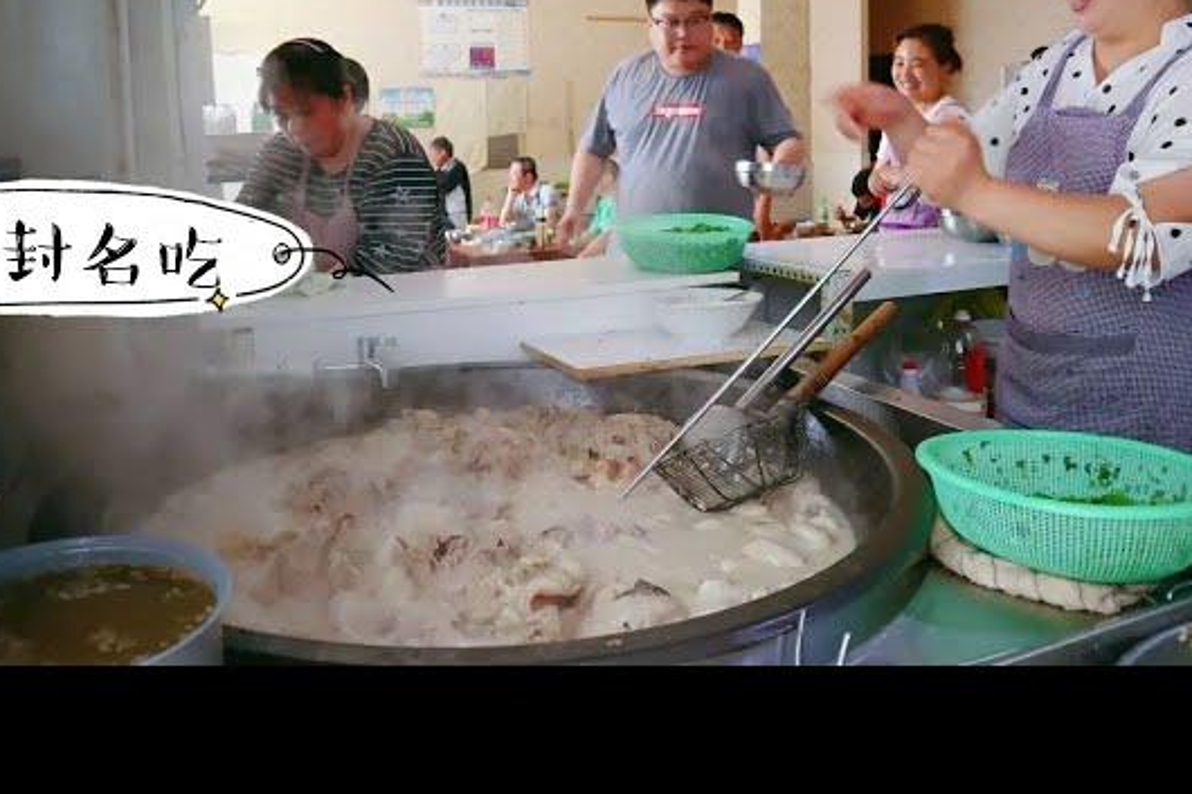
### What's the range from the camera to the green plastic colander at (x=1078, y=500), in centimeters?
approx. 147.3 centimeters

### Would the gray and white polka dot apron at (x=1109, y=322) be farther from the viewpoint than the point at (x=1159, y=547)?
yes

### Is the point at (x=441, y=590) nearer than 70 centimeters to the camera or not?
no

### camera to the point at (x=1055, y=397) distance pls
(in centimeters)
approx. 182.7 centimeters

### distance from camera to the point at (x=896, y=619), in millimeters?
approx. 1330 millimeters

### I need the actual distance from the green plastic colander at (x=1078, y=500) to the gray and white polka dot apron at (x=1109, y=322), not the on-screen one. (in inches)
approx. 15.3 inches

